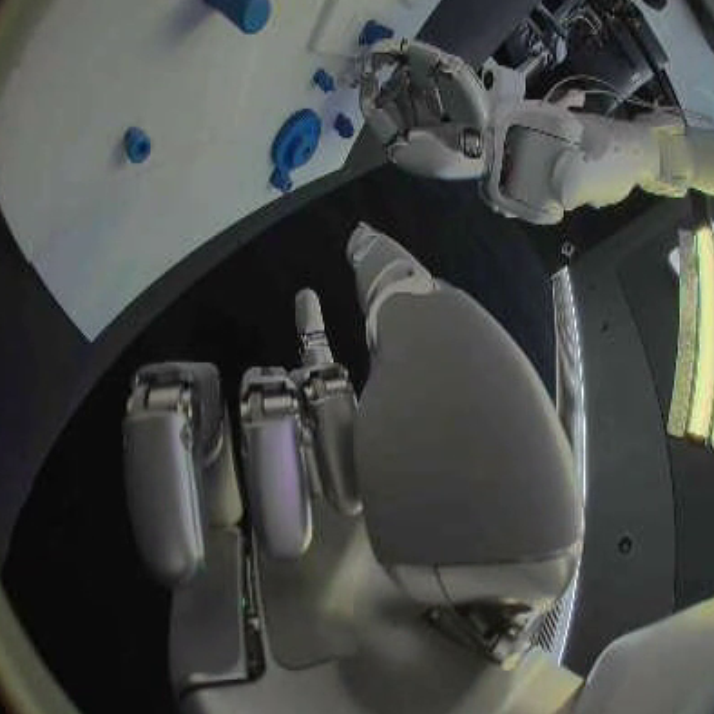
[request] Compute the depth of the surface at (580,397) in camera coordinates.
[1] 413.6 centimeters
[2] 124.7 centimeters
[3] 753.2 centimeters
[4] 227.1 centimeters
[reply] 2
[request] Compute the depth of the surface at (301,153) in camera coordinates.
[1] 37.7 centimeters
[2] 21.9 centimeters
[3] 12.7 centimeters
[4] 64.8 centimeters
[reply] 2
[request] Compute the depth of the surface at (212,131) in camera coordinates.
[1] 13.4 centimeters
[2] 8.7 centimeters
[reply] 1
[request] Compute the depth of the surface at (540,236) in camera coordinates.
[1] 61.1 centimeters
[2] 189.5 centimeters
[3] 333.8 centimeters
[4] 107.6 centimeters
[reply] 2
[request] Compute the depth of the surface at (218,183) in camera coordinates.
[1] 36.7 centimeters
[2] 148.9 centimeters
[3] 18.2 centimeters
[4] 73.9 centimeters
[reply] 3
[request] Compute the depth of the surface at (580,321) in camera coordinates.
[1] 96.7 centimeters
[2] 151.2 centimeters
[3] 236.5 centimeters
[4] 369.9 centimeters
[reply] 2
